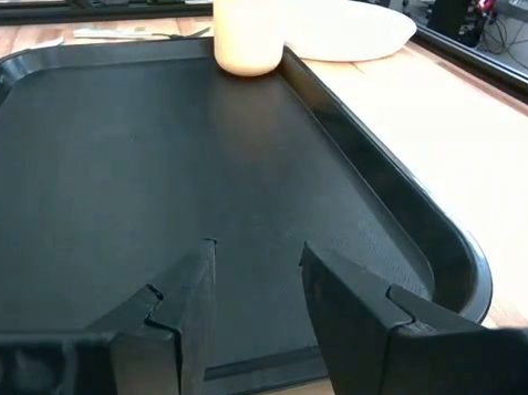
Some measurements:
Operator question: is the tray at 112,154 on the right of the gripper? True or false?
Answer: false
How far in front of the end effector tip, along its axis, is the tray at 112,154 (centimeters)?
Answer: 20.5 cm
